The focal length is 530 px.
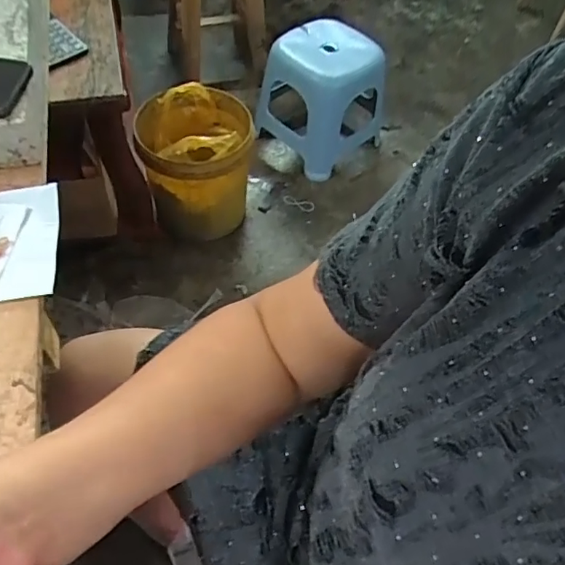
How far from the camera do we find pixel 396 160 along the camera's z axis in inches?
65.49

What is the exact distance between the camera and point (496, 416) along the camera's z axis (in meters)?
0.230

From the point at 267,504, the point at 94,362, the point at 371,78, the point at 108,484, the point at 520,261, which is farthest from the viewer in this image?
the point at 371,78

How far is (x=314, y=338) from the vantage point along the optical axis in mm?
349

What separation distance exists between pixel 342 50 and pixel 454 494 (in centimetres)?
138.7

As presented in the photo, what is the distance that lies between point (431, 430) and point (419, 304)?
0.069m

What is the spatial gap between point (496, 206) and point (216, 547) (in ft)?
1.338

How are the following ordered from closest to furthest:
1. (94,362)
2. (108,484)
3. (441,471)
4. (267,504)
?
(441,471) < (108,484) < (267,504) < (94,362)

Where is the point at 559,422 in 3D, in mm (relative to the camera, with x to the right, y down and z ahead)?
(113, 57, 217)

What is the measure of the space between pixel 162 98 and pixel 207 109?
4.45 inches

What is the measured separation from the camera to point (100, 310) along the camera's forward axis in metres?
1.250

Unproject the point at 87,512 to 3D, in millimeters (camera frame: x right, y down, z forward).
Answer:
(-101, 119, 274)

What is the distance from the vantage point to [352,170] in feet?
5.202

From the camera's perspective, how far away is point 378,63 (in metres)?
1.444

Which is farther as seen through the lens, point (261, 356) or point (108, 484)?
point (261, 356)

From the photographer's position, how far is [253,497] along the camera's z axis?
1.648 ft

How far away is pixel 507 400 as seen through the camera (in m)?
0.227

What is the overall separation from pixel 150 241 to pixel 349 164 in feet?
2.111

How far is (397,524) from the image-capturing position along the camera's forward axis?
265 millimetres

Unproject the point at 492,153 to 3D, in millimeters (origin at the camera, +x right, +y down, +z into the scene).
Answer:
(95, -58, 240)

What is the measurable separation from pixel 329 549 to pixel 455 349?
18.9cm

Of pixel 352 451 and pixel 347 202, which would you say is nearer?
pixel 352 451

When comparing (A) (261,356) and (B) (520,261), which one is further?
(A) (261,356)
